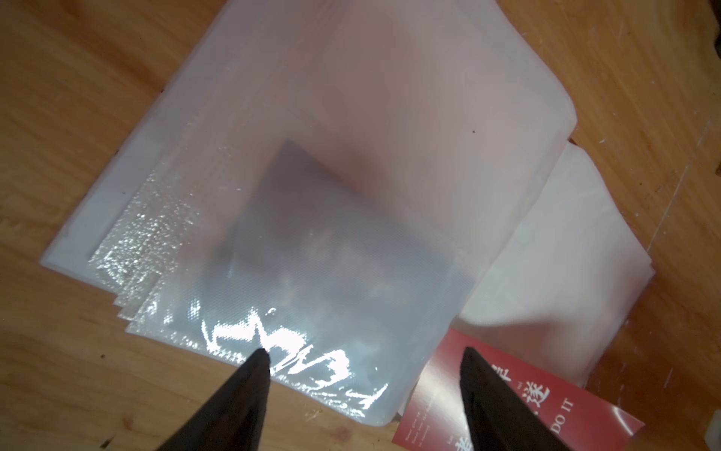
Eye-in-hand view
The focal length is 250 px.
Tell me the sideways offset of the red card at pixel (587,421) relative to the end effector. Roughly is fine. Tell me briefly.
=> Estimate: 6 in to the right.
gripper pushed 3 in where it points... still short of the red card at pixel (587,421)? Reply YES or NO.
=> NO
As viewed from the wrist camera, by how much is the red card at pixel (587,421) above or below the gripper's line? Roughly is fine. Tell me briefly.
=> Move 5 in down.
